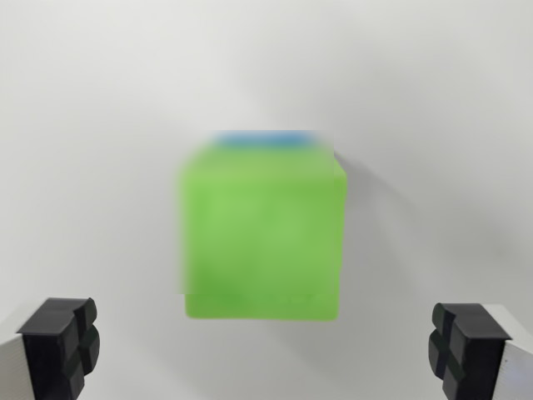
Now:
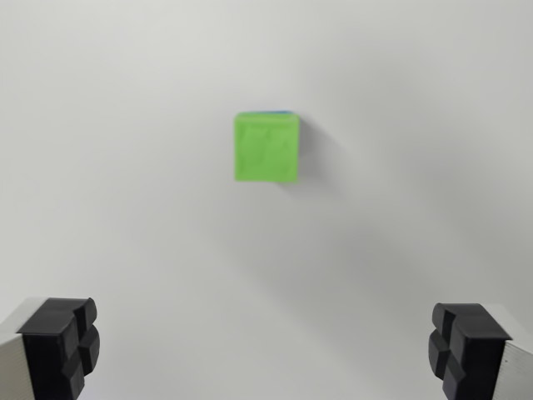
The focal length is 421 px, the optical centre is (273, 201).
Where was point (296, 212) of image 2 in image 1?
hidden
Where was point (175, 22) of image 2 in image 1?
out of view
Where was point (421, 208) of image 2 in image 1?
out of view
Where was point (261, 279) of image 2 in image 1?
out of view
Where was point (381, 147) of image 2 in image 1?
[479, 203]
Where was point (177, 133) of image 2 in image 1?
[96, 178]
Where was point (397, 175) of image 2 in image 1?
[506, 252]
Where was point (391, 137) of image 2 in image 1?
[501, 183]
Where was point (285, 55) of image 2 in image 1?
[301, 27]
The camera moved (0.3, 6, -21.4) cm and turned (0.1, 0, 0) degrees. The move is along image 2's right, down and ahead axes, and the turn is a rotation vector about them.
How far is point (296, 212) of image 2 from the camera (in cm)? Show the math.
Match in image 1: hidden, so can't triangulate
Estimated depth ≈ 48.1 cm
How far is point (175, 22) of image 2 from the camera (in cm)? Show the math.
Match in image 1: out of view, so can't triangulate
Estimated depth ≈ 42.6 cm
